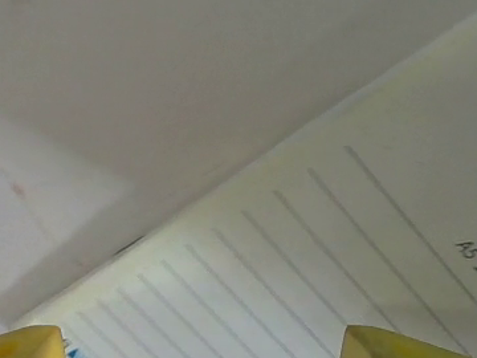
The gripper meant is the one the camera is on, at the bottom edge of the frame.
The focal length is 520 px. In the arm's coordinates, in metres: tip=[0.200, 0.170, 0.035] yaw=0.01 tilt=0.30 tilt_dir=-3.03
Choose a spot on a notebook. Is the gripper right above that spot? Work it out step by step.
Notebook: pixel (371, 273)
Where the gripper would land: (232, 279)
Gap right in the image ≈ 0.027 m
Gap up in the image ≈ 0.009 m
Image right, in the arm's axes = (cos(yaw), sin(yaw)) = (cos(0.01), sin(0.01)) = (1.000, 0.010)
Image up, in the arm's axes = (-sin(yaw), cos(yaw)) = (-0.010, 1.000)
Move = gap right × image right + gap up × image up = 0.027 × (1.000, 0.010) + 0.009 × (-0.010, 1.000) = (0.027, 0.009) m
New position = tip + move = (0.200, 0.170) + (0.027, 0.009) = (0.227, 0.179) m
Length of the move = √(0.027² + 0.009²) = 0.028 m
Lined up (within 0.02 m)? 0.028 ≥ 0.02, so no
